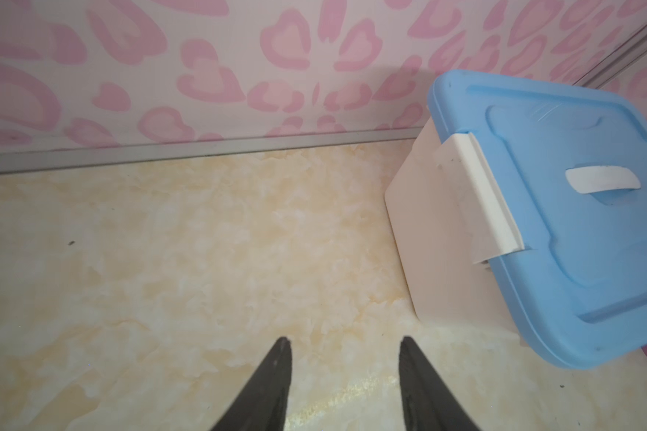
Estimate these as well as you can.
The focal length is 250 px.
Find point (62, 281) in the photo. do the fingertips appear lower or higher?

lower

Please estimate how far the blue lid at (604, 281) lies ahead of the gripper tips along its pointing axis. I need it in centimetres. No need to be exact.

8

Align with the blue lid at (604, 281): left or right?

right

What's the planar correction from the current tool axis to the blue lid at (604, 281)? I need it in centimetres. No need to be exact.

20 to the right / 4 down

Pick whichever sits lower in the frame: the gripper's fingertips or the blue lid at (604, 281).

the gripper's fingertips

